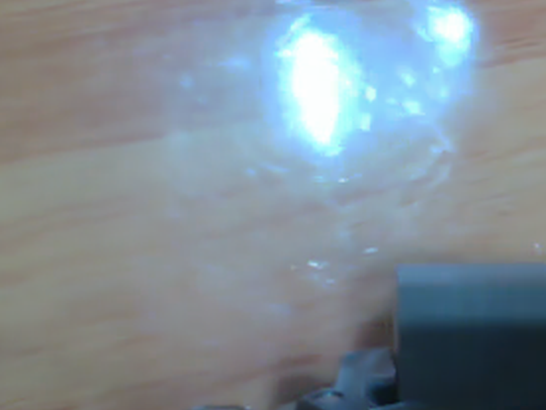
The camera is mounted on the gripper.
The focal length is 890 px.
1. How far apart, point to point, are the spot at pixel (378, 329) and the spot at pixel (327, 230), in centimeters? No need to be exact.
~4 centimeters.
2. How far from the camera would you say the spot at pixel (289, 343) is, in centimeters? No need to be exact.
~30 centimeters.
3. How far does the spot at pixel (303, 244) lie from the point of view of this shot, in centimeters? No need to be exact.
~30 centimeters.
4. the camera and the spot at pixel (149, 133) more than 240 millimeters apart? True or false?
True.
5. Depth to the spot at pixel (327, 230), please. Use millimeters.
~300 millimeters.
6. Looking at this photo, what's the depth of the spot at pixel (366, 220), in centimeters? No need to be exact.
~30 centimeters.
